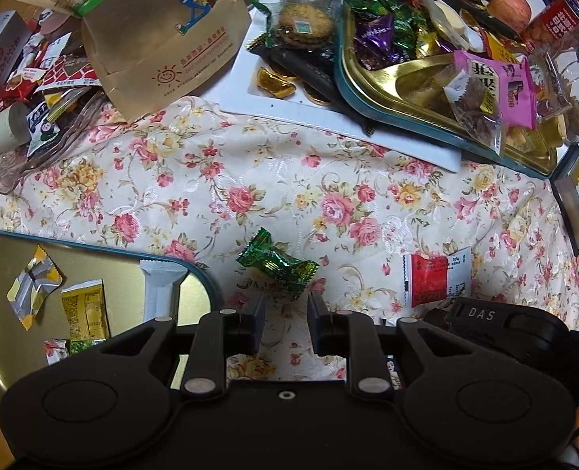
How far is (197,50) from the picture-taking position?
0.674ft

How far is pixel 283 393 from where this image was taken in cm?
6.0

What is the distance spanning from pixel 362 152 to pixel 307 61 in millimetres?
95

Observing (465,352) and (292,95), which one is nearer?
(465,352)

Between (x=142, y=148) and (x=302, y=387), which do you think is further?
(x=142, y=148)

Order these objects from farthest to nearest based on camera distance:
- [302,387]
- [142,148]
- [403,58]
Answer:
[142,148], [403,58], [302,387]

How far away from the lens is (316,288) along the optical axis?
24.4cm

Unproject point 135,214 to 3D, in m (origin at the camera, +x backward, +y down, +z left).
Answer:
(-0.235, -0.017, 0.135)

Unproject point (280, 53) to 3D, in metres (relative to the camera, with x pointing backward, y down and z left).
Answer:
(-0.228, -0.162, 0.008)

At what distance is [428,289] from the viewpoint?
24.9 cm

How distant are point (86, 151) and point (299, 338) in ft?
0.830

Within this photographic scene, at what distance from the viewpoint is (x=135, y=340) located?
79 mm

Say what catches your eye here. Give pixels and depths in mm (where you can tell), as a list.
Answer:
- white bar [159,289]: 213 mm
- brown paper bag [167,48]: 188 mm
- white board [345,127]: 237 mm
- green wrapped candy [277,264]: 229 mm
- dark box [570,206]

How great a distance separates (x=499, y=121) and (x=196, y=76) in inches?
10.31

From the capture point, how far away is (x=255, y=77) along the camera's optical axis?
0.238 meters

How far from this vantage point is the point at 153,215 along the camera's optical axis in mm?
236

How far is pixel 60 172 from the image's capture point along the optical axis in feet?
0.686

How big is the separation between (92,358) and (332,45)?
0.924 ft
